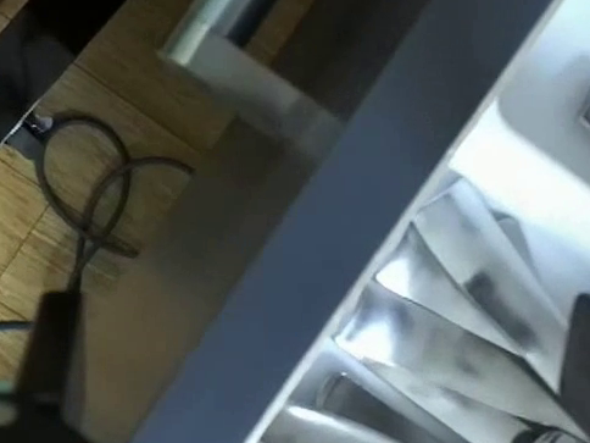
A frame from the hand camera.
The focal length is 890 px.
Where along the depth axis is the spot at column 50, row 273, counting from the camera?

About 1.004 meters.

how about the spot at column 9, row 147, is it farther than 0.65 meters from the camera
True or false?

True.

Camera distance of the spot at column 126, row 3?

About 0.960 meters.

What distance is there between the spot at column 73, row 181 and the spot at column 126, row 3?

About 0.206 meters.

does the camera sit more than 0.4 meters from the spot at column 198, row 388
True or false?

False.

